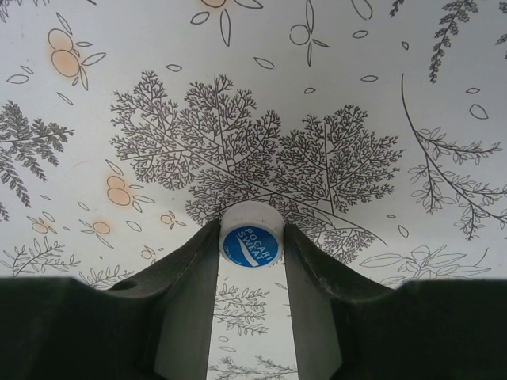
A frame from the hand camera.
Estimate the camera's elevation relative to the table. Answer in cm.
about 11.8 centimetres

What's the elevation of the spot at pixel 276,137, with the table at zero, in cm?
about 0.0 centimetres

